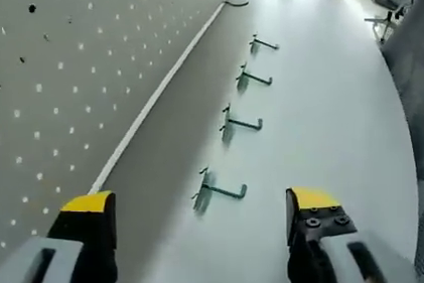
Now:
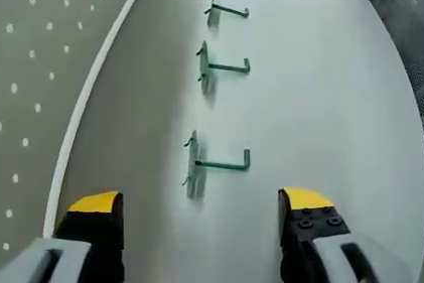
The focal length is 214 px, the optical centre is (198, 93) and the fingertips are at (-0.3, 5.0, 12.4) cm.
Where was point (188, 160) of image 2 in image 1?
[200, 182]
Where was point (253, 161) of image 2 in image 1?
[248, 194]
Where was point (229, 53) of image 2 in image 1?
[247, 114]
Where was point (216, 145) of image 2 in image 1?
[223, 179]
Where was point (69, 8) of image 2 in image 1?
[113, 58]
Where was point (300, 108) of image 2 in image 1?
[296, 161]
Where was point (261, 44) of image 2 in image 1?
[278, 107]
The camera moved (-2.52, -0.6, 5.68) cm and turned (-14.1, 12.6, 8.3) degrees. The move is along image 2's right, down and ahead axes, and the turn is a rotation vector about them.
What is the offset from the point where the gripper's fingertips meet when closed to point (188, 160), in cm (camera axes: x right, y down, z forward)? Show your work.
Same point in image 1: (200, 182)
Lens distortion: too large to triangulate
Depth by eye ≈ 14.4 cm
Right of the camera = (x - centre x) × depth / focal length = (188 - 198) × 14.4 / 214 = -0.7 cm
Down from the camera = (y - centre y) × depth / focal length = (160 - 93) × 14.4 / 214 = 4.5 cm
From the fingertips = (right, down, depth) - fingertips = (-0.7, 4.5, 14.4) - (-0.3, 5.0, 12.4) = (-0.4, -0.5, 2.0) cm
Would the fingertips close on that exact spot? no
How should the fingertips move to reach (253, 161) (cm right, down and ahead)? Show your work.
Same point in image 1: (248, 194)
Lens distortion: too large to triangulate
Depth by eye ≈ 14.0 cm
Right of the camera ≈ 3.8 cm
Down from the camera ≈ 4.7 cm
From the fingertips = (right, down, depth) - fingertips = (3.8, 4.7, 14.0) - (-0.3, 5.0, 12.4) = (4.1, -0.3, 1.6) cm
Would the fingertips close on that exact spot? no
